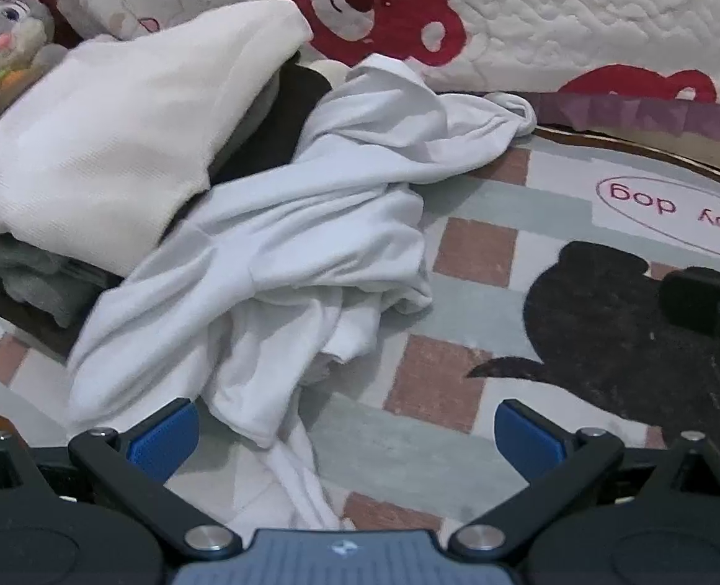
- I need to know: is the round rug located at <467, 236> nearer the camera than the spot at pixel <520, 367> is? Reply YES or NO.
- NO
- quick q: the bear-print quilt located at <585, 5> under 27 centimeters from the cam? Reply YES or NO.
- NO
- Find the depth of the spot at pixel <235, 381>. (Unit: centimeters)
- That's 28.9 centimeters.
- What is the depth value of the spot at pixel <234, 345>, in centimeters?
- Roughly 29.2 centimeters from the viewpoint.
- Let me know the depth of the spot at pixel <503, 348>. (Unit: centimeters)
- It's about 32.1 centimeters away.
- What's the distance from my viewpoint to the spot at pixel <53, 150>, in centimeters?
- 23.9 centimeters or so.
